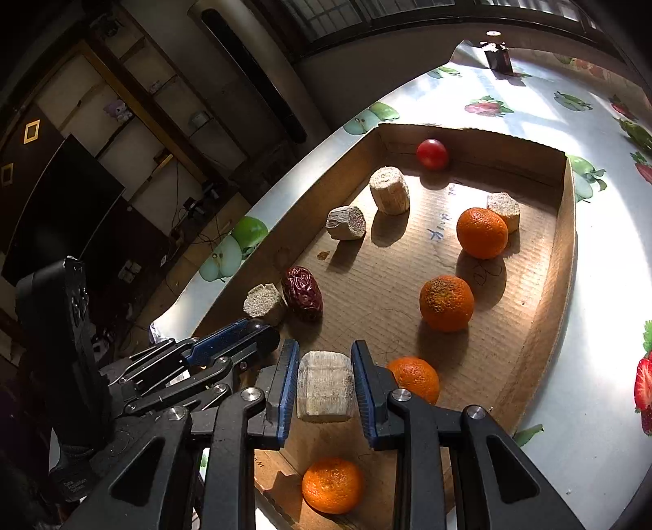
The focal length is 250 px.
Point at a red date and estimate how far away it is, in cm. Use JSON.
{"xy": [302, 293], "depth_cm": 17.0}
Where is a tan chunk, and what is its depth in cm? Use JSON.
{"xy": [390, 192], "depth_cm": 17.8}
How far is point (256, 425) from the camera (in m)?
0.066
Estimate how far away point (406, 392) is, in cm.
7.7
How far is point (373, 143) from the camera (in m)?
0.237
